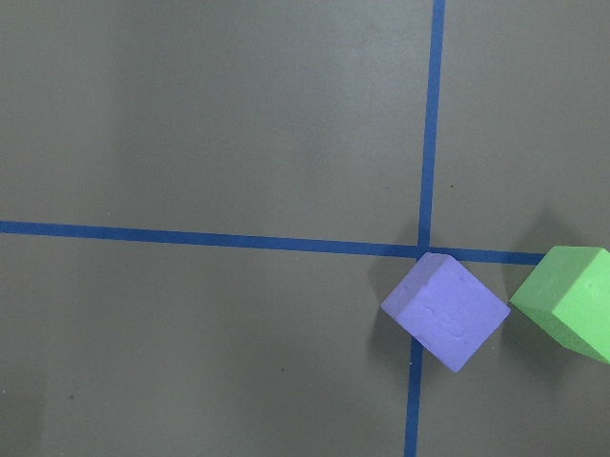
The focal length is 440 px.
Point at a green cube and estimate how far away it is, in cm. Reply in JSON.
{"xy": [564, 295], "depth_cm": 30.8}
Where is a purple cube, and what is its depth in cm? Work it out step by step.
Pixel: (439, 304)
Opposite edges: (408, 274), (482, 341)
Size in pixels = √((482 - 408)² + (341 - 274)²) = 100 px
True size ≈ 7.4 cm
Depth = focal length · true size / size in pixels = 440 · 7.4 / 100 = 32.6 cm
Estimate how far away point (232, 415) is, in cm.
36.2
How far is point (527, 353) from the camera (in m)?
0.367
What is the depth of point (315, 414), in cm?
36.3
